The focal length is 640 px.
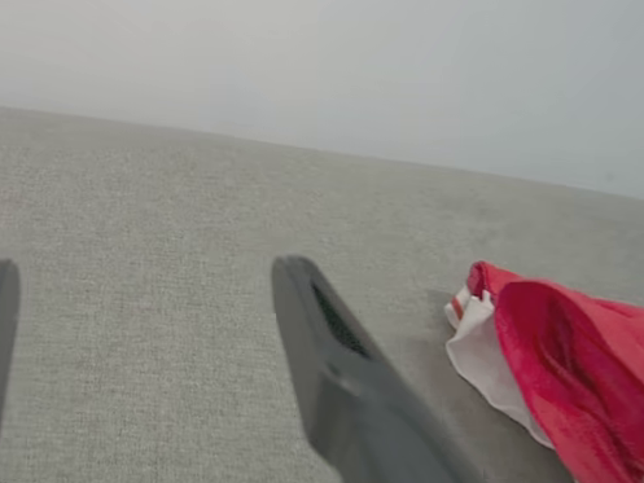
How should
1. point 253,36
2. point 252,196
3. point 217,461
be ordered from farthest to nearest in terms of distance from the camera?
point 253,36 → point 252,196 → point 217,461

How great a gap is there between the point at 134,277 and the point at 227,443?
9.6 cm

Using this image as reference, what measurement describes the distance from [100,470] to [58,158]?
22.1 centimetres

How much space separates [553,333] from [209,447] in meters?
0.139

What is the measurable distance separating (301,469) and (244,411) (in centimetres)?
3.0

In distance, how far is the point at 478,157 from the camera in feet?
2.593

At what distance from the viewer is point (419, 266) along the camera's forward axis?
372 mm

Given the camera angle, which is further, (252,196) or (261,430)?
(252,196)

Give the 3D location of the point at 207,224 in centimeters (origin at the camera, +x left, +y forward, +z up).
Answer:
(6.3, 35.6, 0.9)

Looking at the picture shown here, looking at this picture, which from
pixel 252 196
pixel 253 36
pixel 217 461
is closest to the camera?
pixel 217 461

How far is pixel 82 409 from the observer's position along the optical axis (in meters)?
0.241

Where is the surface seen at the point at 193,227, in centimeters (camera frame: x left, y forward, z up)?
(7.0, 35.1, 0.8)

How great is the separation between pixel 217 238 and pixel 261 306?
2.11 inches

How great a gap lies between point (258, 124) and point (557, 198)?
0.312 metres

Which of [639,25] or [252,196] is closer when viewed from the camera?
[252,196]

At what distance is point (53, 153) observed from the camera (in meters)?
0.382

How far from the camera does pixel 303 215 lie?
1.267 ft

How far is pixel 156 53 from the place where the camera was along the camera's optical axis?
59.9cm

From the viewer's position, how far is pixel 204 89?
2.096 ft

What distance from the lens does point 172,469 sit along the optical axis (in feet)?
0.777

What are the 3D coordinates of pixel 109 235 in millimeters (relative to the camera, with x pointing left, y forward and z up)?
(111, 327, 2)

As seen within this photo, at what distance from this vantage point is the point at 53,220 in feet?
1.064

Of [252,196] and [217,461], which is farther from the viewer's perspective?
[252,196]
